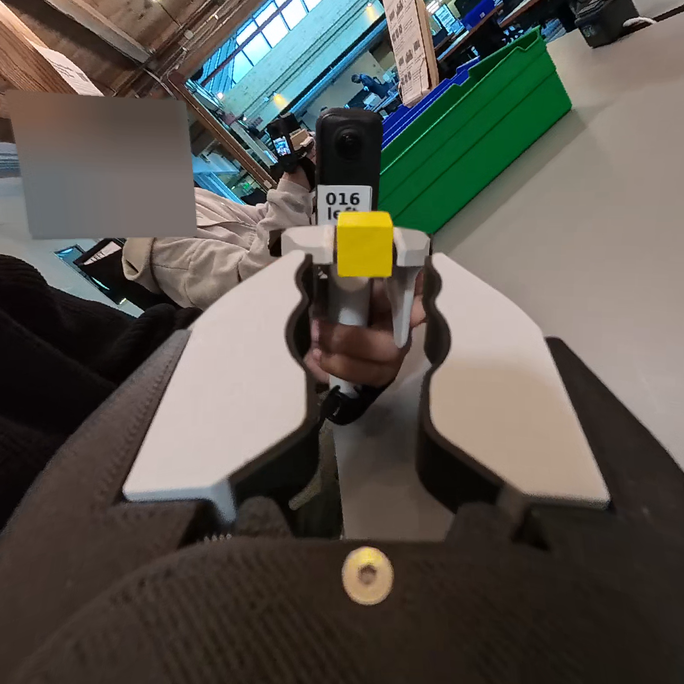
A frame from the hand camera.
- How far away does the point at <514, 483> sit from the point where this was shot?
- 2.6 inches
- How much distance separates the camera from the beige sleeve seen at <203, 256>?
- 42.6 inches
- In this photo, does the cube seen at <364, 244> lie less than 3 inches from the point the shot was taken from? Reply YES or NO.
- NO
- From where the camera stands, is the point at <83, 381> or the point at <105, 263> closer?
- the point at <83, 381>
